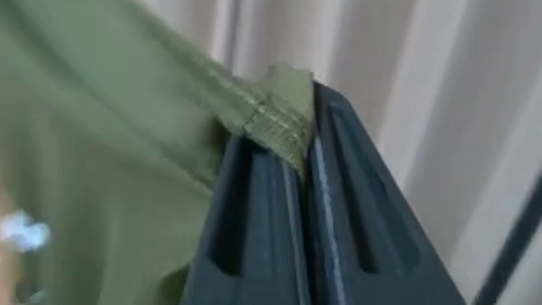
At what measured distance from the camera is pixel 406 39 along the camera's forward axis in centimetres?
81.7

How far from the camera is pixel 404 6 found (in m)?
0.782

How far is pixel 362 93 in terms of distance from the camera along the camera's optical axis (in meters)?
0.870

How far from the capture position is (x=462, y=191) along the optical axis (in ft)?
2.854

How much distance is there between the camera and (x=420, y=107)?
34.16 inches

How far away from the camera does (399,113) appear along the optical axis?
89.1cm

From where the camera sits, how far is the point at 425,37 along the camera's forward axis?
2.672 ft

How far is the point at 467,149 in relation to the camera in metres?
0.835

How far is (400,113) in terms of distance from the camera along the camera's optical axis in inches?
35.01

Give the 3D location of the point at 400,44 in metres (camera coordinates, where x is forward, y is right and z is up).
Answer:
(0.822, 0.186, 0.156)
